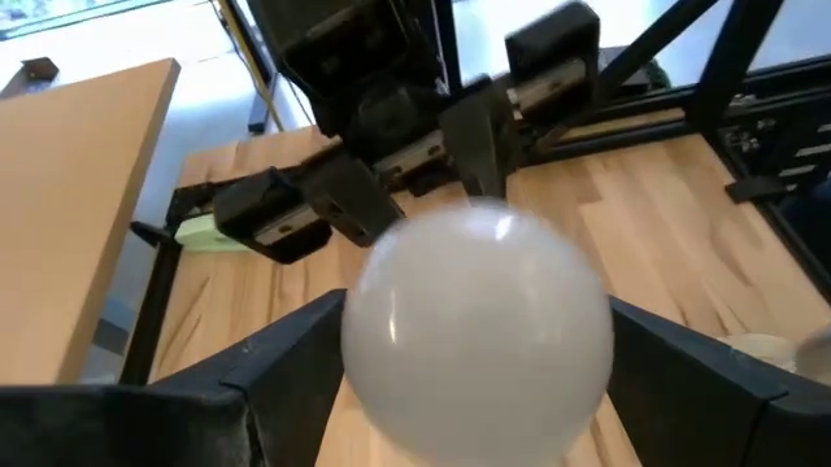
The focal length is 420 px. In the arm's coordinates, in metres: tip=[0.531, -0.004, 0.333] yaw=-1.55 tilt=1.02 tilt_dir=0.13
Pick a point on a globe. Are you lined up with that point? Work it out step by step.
Globe: pixel (479, 330)
Where the gripper would land if lowered vertically: (457, 310)
Error right in the picture ≈ 0.007 m
Error up in the picture ≈ -0.019 m
Picture right, in the arm's axes = (cos(yaw), sin(yaw)) = (cos(-1.55), sin(-1.55)) = (0.021, -1.000)
Picture up, in the arm's axes = (-sin(yaw), cos(yaw)) = (1.000, 0.021)
Move = error right × picture right + error up × picture up = 0.007 × (0.021, -1.000) + (-0.019) × (1.000, 0.021) = (-0.019, -0.007) m
Target = tip + move = (0.531, -0.004) + (-0.019, -0.007) = (0.512, -0.011) m
Distance to move = √((-0.019)² + (-0.007)²) = 0.02025 m
Lined up (within 0.02 m)? 0.02025 ≥ 0.02, so no
